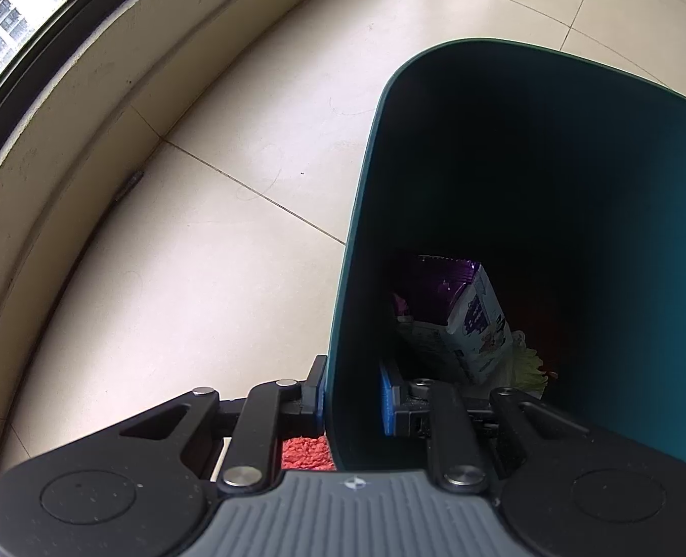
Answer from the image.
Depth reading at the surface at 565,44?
47.0cm.
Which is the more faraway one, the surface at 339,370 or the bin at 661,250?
The bin at 661,250.
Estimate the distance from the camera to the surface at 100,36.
34.0cm.
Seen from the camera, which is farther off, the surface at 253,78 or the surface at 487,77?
The surface at 253,78.
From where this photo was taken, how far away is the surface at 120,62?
38.8cm.
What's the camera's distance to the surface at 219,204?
46.6cm.
